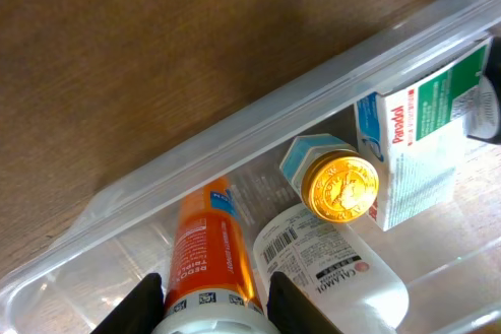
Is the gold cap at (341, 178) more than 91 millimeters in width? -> No.
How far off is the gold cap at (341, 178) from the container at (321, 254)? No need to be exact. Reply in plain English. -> 41 millimeters
